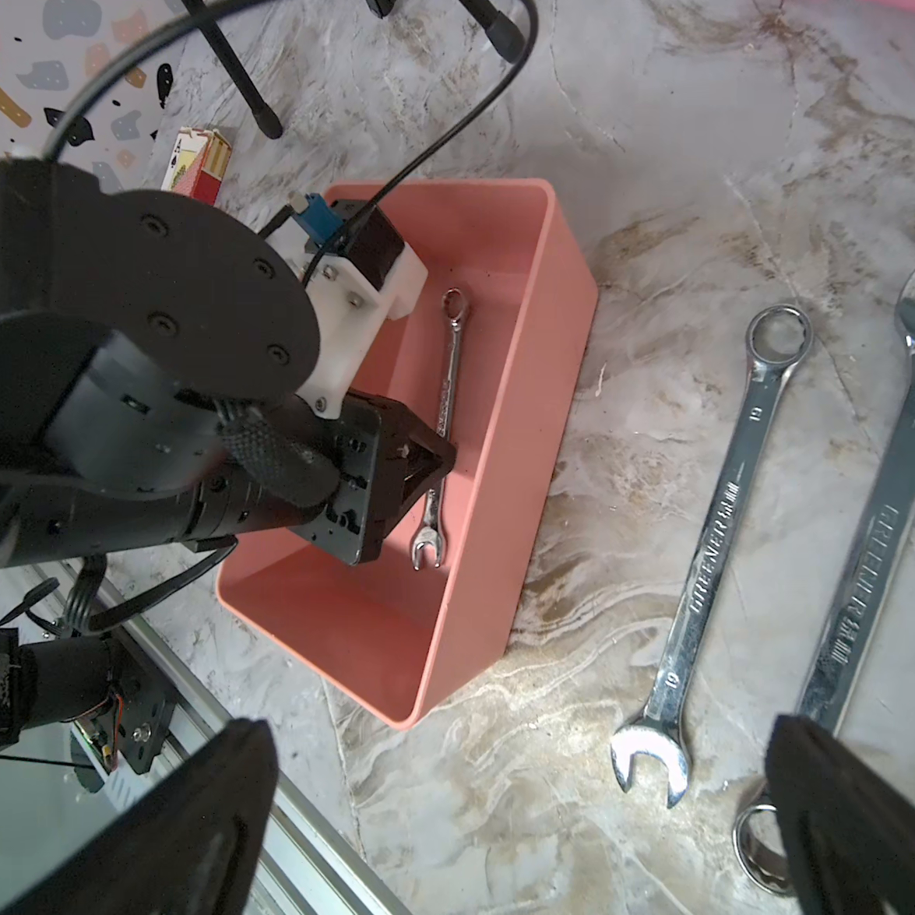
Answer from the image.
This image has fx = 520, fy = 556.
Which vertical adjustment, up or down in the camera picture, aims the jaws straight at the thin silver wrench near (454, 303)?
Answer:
up
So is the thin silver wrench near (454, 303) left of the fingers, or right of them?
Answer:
left
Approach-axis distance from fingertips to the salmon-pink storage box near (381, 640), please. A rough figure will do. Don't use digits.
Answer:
sixteen centimetres
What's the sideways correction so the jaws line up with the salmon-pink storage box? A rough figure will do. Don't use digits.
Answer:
eight centimetres left
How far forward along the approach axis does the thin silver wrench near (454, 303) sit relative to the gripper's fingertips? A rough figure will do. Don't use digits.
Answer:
twenty-eight centimetres
